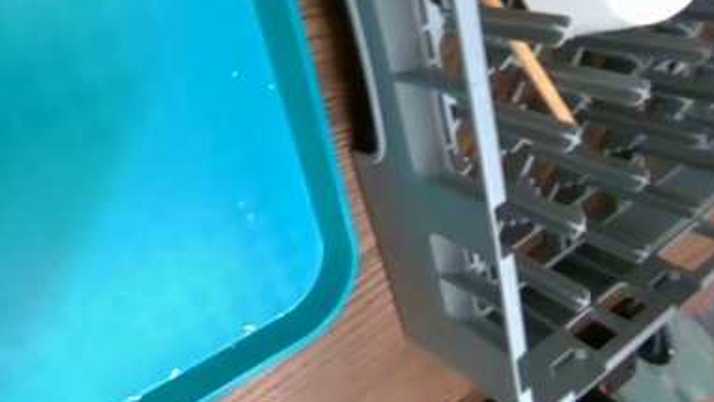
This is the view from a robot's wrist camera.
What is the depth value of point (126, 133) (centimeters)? 26.4 centimeters.
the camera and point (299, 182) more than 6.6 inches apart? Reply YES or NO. YES.
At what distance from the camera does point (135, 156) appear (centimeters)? 27.0 centimeters.
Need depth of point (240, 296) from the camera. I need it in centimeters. 32.4 centimeters.
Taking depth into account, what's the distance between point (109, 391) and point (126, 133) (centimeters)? 13.3 centimeters.
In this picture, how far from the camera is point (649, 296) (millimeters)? 398 millimeters.
